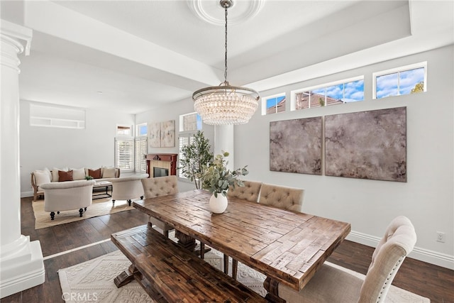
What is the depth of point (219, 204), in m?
2.145
